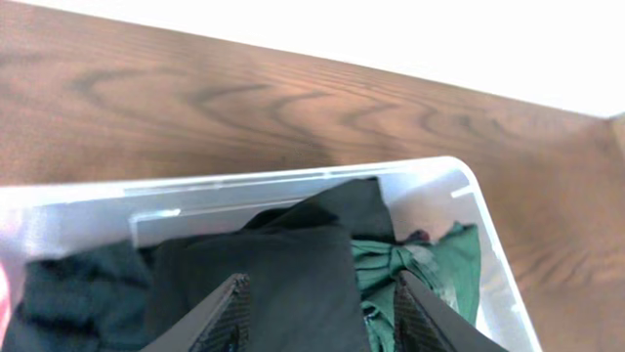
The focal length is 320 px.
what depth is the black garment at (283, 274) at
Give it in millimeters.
199 mm.

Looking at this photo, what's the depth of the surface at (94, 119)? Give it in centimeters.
32.0 cm.

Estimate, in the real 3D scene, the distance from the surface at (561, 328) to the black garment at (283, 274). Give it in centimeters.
46.9 cm.

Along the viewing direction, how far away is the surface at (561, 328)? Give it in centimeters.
44.6 cm.

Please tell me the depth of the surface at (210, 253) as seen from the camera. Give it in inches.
7.7 in.

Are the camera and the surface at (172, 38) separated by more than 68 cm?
No.

